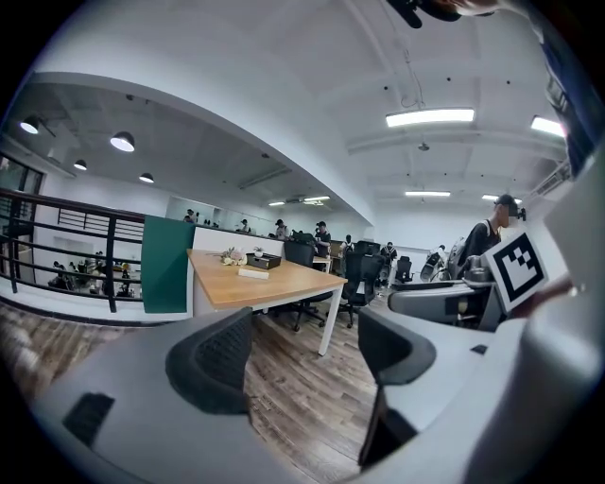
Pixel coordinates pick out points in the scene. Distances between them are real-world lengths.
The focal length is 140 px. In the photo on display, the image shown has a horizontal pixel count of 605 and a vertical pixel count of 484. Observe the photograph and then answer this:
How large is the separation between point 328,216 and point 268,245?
467.6 centimetres

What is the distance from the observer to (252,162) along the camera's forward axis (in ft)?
13.50

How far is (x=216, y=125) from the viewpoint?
1.20 m

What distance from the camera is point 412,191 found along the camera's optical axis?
3.32 meters

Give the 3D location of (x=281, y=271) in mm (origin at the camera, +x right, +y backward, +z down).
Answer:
(-169, -1027, 219)

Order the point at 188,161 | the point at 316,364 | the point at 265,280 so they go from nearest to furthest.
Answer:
the point at 265,280
the point at 316,364
the point at 188,161

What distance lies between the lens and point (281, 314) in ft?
5.83

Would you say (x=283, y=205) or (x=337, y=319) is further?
(x=283, y=205)

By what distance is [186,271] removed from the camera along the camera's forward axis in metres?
1.08

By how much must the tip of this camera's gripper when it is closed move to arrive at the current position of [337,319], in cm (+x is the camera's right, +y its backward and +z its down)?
(46.6, -173.1, 104.7)

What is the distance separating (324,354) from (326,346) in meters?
0.10

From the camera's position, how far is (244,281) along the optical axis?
2.148ft

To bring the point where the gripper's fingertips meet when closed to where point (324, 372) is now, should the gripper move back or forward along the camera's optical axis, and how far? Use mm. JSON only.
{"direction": "forward", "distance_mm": 779}

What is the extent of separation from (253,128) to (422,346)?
6.740ft

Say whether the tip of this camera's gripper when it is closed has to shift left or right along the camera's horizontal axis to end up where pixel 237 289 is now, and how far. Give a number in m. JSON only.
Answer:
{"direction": "left", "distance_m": 0.278}

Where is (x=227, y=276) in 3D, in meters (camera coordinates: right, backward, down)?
(-0.388, -0.660, 0.174)

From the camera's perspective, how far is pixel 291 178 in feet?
16.07

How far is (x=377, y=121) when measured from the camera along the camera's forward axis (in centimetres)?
209.2

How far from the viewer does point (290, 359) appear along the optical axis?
99.6 centimetres

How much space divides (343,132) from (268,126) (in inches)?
77.11

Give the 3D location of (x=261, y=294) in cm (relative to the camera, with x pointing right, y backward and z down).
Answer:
(-17.4, -54.6, 21.3)

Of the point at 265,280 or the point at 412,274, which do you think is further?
the point at 412,274

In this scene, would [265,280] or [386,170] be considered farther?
[386,170]

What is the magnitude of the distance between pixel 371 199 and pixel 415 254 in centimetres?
247.8

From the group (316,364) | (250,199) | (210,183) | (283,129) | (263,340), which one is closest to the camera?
(316,364)

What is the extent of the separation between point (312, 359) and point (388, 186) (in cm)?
496.6

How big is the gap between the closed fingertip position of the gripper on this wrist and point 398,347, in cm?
7.2
